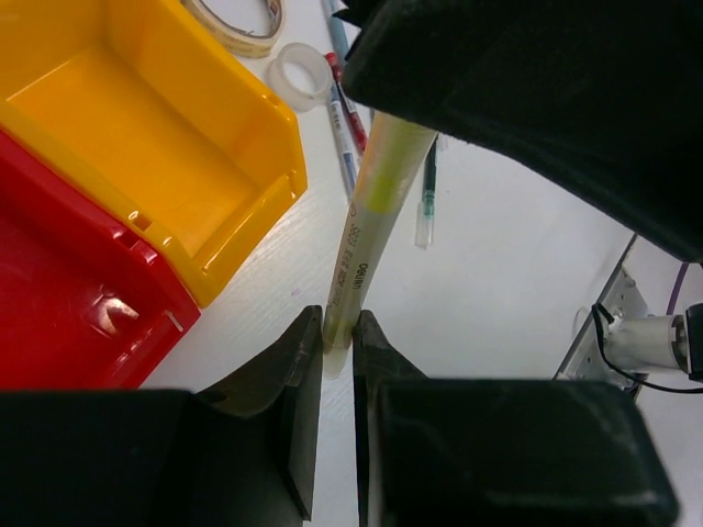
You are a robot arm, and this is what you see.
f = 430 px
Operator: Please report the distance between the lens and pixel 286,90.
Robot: ~0.345m.
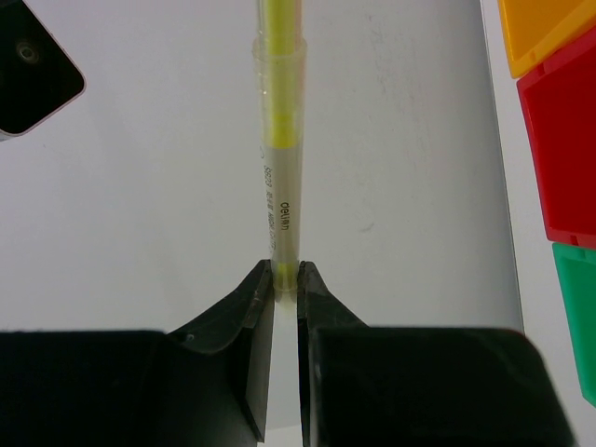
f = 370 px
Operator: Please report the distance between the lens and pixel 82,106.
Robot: ~0.559m.
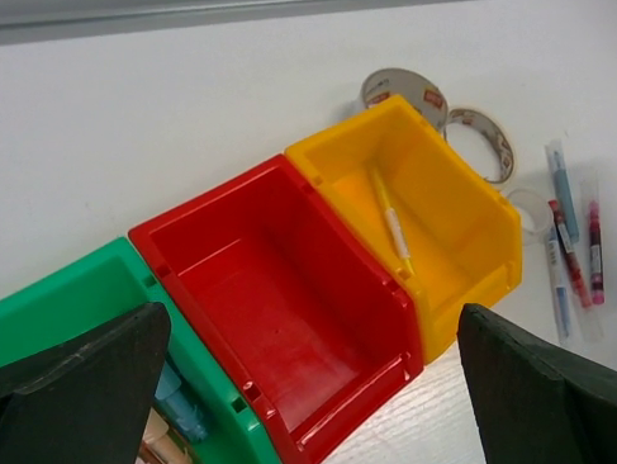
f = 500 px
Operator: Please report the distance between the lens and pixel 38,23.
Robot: ~0.484m.
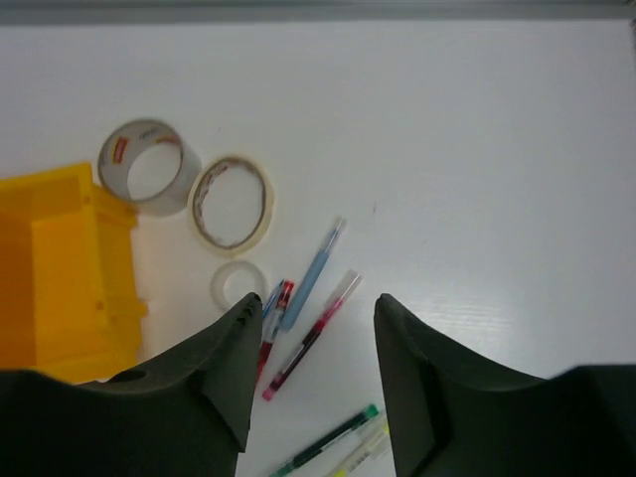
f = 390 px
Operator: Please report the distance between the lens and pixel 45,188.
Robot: ~0.327m.
